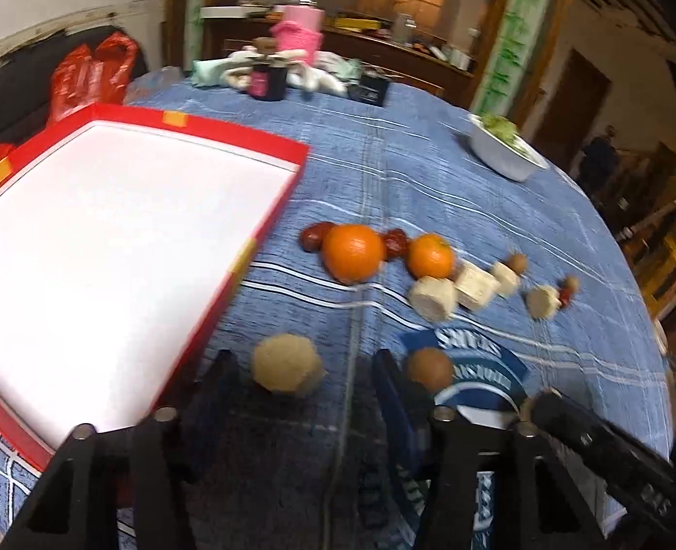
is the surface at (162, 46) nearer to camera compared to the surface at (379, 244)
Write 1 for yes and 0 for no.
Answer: 0
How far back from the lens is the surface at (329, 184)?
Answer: Approx. 23.7 centimetres.
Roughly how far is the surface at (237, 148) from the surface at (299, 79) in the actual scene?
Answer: Approx. 22.6 centimetres.
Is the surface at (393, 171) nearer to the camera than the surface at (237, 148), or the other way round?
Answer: The surface at (237, 148).
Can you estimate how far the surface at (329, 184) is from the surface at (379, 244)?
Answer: Approx. 9.3 centimetres.
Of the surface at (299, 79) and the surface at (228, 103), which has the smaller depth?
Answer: The surface at (228, 103).
